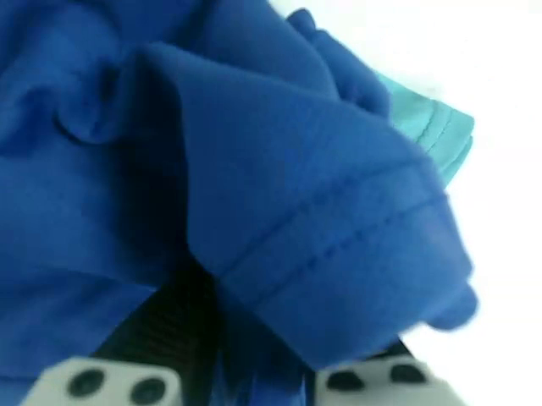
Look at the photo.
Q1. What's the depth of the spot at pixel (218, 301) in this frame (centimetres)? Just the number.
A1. 10.3

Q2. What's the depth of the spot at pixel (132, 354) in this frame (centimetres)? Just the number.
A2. 8.1

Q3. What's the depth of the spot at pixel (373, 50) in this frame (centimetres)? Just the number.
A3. 16.0

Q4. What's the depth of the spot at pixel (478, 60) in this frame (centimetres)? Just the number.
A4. 17.2

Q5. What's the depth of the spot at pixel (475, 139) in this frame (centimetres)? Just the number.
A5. 18.3

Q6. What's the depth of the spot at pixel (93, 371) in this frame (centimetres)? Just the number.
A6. 7.4

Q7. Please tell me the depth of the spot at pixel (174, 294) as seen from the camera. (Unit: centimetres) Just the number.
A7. 10.2

